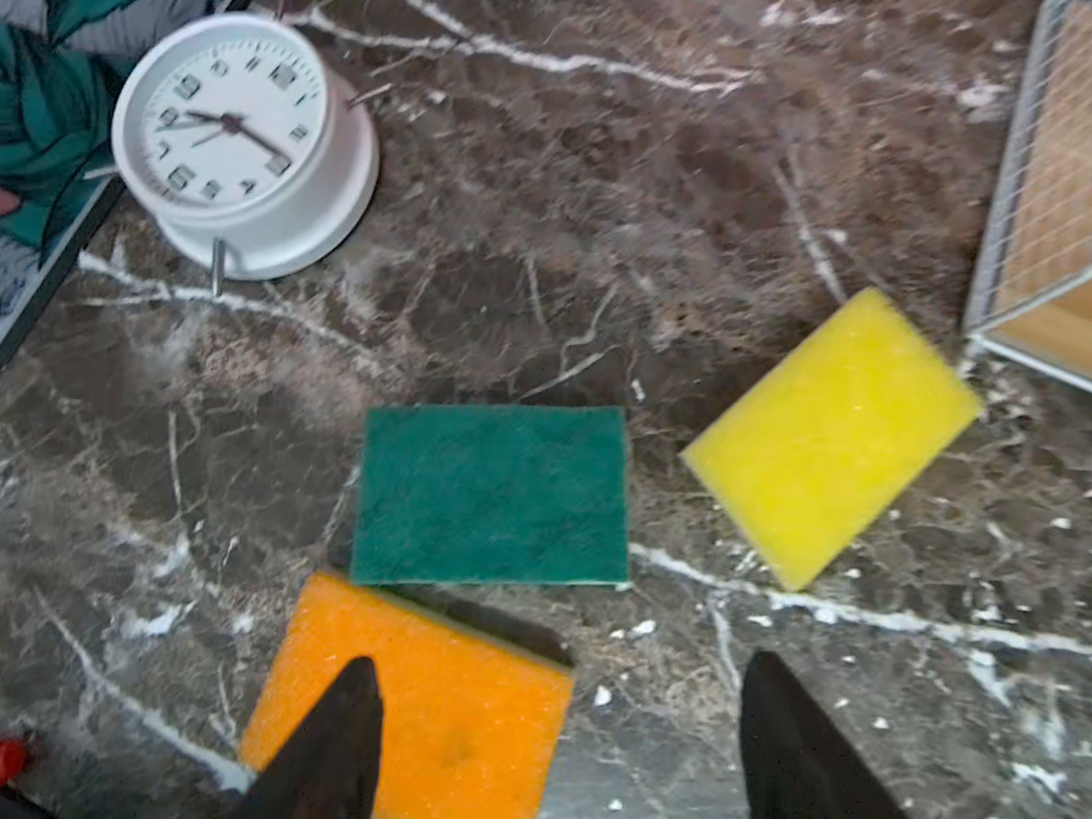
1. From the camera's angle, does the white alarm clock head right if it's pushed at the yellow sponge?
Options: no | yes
yes
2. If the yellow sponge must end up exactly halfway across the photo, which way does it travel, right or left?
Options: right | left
left
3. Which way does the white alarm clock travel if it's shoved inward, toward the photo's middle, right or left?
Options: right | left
right
